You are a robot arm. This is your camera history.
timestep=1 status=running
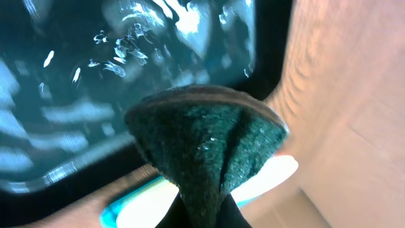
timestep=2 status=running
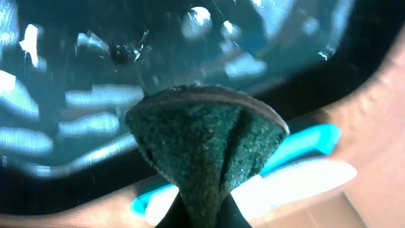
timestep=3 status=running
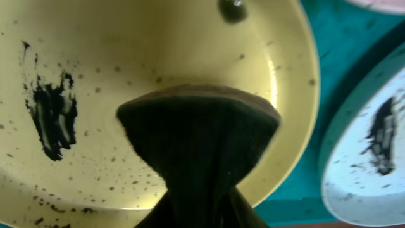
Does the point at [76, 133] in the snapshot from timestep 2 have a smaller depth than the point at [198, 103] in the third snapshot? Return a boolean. false
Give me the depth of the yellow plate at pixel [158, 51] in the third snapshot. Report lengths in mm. 93
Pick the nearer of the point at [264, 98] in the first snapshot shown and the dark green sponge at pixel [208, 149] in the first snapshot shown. dark green sponge at pixel [208, 149] in the first snapshot shown
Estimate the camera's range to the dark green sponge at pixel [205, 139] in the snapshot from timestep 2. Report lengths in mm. 71
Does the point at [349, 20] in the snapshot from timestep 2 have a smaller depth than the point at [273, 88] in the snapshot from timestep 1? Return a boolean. true
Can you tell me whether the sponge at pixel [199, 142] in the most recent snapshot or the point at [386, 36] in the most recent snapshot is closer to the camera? sponge at pixel [199, 142] in the most recent snapshot
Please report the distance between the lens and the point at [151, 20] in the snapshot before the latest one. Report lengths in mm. 101
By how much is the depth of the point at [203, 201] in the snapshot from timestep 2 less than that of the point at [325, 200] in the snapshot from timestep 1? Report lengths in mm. 908
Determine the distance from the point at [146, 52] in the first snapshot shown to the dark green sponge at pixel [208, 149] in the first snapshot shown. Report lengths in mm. 107
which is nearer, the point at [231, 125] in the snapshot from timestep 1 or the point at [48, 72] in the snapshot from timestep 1 point at [231, 125] in the snapshot from timestep 1
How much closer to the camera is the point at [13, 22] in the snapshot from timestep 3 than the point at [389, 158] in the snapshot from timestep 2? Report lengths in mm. 519
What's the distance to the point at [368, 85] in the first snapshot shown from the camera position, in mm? 425
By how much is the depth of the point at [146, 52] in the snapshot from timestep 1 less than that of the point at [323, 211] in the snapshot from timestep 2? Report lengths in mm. 916
